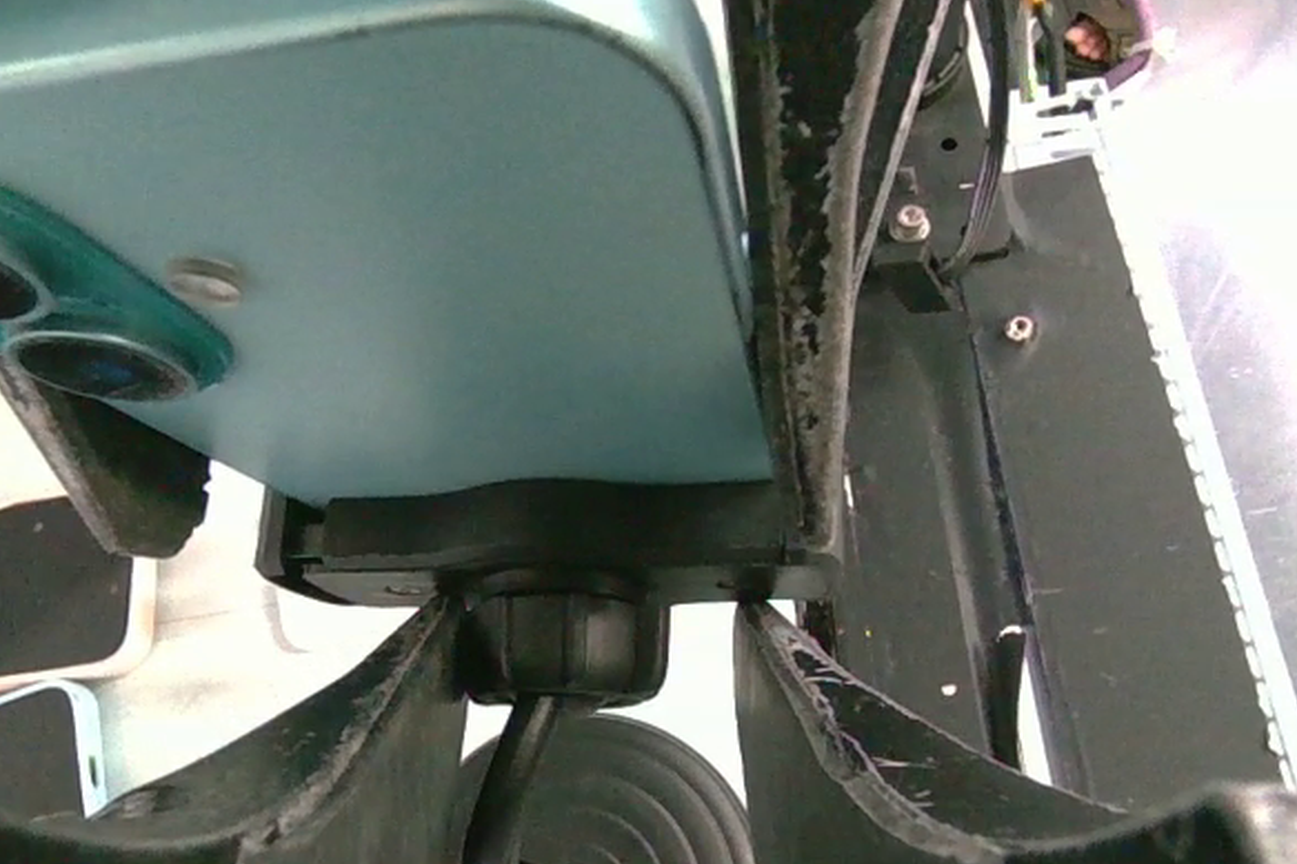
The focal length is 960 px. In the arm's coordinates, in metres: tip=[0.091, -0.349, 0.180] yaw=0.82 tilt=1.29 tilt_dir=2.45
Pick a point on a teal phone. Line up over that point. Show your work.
Teal phone: pixel (318, 207)
Where the gripper would land: (601, 617)
Error right in the image ~ -0.001 m
Error up in the image ~ 0.002 m
Image right, in the arm's axes = (cos(yaw), sin(yaw)) = (cos(0.82), sin(0.82)) = (0.682, 0.731)
Image up, in the arm's axes = (-sin(yaw), cos(yaw)) = (-0.731, 0.682)
Move = error right * image right + error up * image up = -0.001 * (0.682, 0.731) + 0.002 * (-0.731, 0.682) = (-0.002, 0.001) m
Goal = tip + move = (0.091, -0.349) + (-0.002, 0.001) = (0.089, -0.348) m
Length of the move = sqrt((-0.002)**2 + 0.001**2) = 0.002 m
Already lined up (within 0.02 m)? 0.002 < 0.02, so yes
